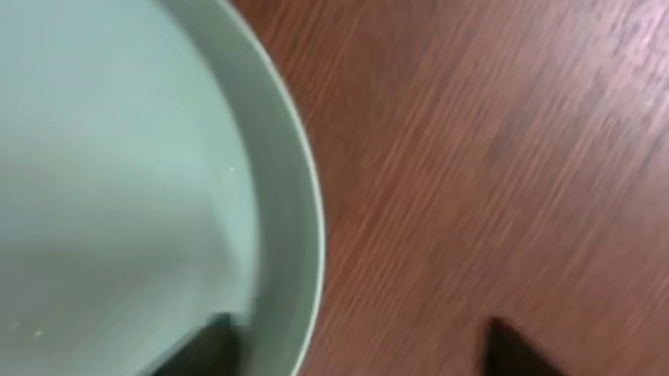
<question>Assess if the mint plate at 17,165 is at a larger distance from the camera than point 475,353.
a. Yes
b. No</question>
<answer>b</answer>
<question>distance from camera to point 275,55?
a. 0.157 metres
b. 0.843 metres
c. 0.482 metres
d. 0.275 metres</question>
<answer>a</answer>
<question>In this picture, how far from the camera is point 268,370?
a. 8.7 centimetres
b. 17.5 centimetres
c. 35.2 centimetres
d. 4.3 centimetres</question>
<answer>b</answer>
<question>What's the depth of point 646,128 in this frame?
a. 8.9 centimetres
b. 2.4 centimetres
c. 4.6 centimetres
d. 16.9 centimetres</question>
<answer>d</answer>
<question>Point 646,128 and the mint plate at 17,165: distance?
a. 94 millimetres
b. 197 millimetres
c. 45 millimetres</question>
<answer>b</answer>
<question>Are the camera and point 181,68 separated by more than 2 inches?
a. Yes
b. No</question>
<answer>a</answer>
